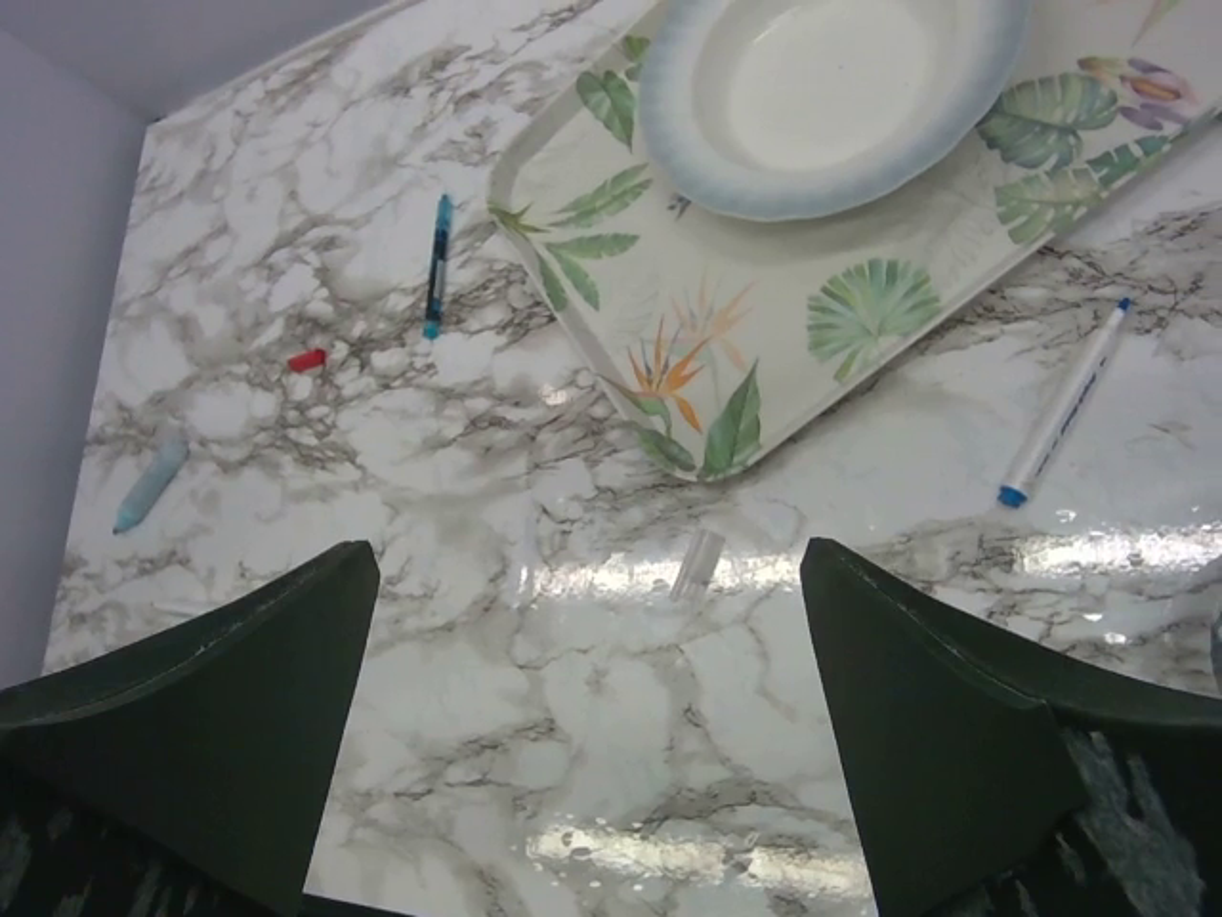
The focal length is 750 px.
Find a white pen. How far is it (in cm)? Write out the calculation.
Location: (1066, 402)
Edges: (1005, 503), (1127, 302)
Apparent span = sqrt((1127 - 1005)^2 + (503 - 302)^2) = 235 px
Actual span: about 11.2 cm
Depth = focal length * actual span / apparent span = 750 * 11.2 / 235 = 35.7 cm
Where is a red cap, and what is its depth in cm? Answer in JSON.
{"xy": [306, 360], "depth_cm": 59.8}
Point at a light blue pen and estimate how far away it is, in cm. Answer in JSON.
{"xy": [149, 478], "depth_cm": 64.3}
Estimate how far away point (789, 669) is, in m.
0.384
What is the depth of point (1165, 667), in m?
0.316
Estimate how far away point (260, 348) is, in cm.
63.2
